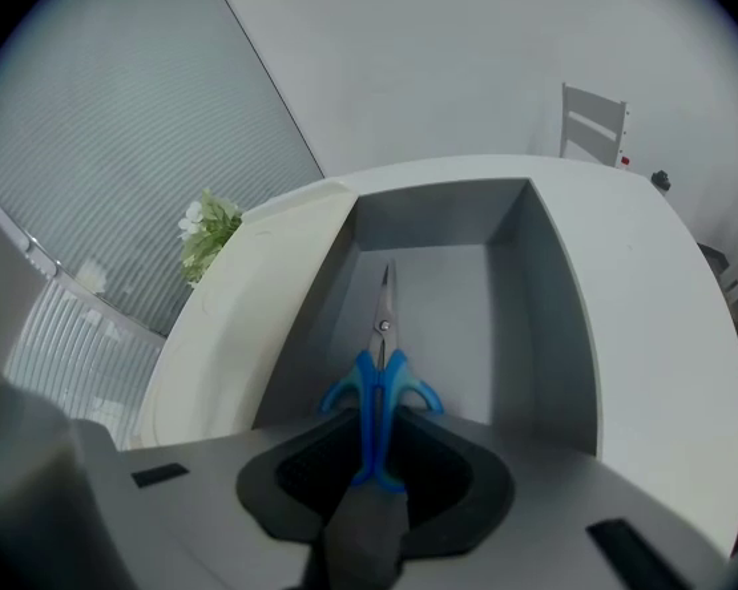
How far away does point (278, 134) sit from the point where this was shot? In cm, please. Digits only. 78.2
I want to know how far point (303, 166) is from the camera. In cm, please. Digits only. 96.7
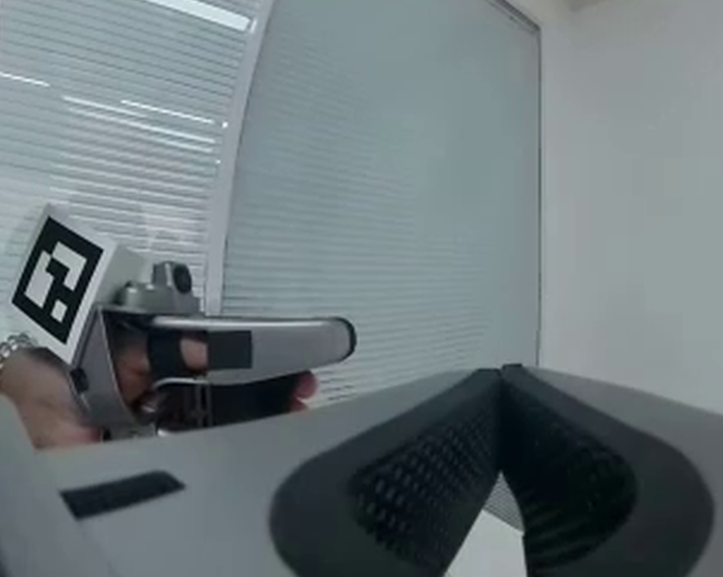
How far away does point (448, 63) sit from the point where this was shot? In cm, please. Digits only. 98.3
I want to know how far point (477, 49) is from the camera. In cm, please. Digits only. 102.1
